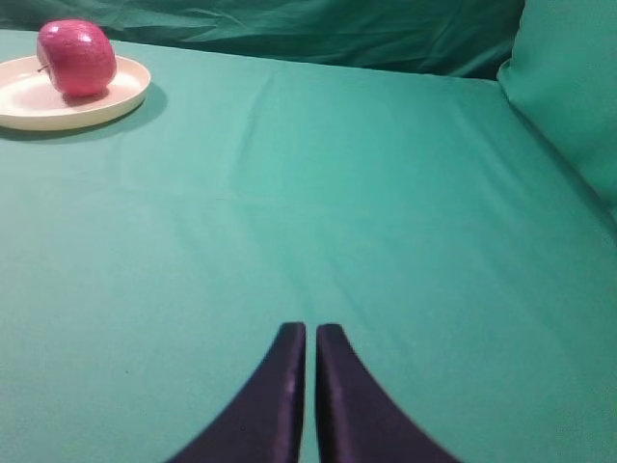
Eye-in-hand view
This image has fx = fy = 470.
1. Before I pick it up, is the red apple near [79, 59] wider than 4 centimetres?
yes
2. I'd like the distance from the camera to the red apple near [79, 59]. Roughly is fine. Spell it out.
forty-eight centimetres
